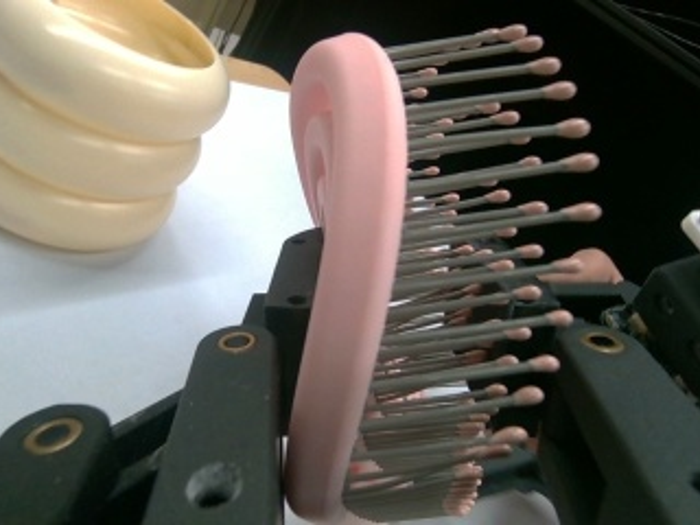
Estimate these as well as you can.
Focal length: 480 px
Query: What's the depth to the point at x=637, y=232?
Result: About 40.2 inches from the camera.
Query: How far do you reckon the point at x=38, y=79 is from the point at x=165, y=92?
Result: 1.7 inches or so.
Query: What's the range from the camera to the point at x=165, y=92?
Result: I'd estimate 7.1 inches.
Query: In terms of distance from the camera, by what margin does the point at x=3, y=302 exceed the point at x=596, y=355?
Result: Around 4.5 inches, I think.
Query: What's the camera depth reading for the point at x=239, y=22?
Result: It's roughly 69.3 inches from the lens.
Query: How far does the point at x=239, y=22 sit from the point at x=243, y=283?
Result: About 69.8 inches apart.
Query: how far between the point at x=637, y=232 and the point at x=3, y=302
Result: Roughly 44.4 inches.
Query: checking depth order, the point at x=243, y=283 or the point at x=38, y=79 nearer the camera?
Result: Looks like the point at x=38, y=79.
